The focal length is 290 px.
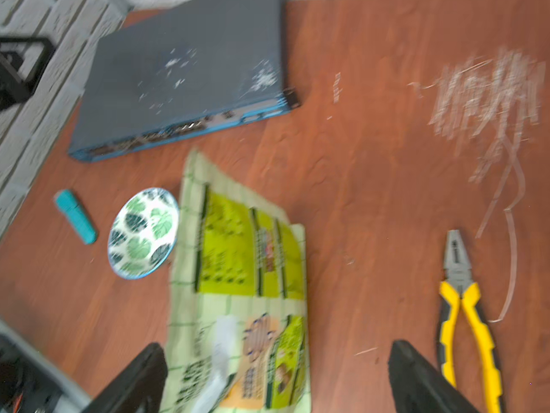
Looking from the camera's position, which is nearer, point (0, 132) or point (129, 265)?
point (129, 265)

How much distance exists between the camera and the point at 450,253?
30.8 centimetres

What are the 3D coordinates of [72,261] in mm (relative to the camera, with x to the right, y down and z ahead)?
(-365, 92, 528)

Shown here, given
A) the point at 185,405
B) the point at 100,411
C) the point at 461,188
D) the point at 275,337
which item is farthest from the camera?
the point at 461,188

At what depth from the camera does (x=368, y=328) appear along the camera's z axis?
0.328 m

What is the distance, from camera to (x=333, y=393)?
32.0 centimetres

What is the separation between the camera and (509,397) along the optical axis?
269 mm

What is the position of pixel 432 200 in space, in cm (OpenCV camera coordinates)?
(19.4, -0.8, 34.7)

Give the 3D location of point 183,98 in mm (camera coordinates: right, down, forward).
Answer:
(-161, -178, 503)

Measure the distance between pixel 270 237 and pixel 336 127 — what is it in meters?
0.220

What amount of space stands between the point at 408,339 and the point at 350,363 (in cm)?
6.8

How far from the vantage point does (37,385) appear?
449mm

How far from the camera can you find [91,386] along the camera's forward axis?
42.9 centimetres

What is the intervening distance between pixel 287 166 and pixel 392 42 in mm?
251

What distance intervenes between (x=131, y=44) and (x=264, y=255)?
0.604m

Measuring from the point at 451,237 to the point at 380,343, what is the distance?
13.6 cm

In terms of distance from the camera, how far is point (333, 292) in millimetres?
353

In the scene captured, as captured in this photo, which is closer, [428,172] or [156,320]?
[428,172]

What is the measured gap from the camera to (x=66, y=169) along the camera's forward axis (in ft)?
2.061

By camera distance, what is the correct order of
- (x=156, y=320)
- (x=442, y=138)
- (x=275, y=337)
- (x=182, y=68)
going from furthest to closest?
(x=182, y=68)
(x=156, y=320)
(x=442, y=138)
(x=275, y=337)

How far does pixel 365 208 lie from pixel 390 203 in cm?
3.2

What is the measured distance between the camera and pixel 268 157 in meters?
0.452
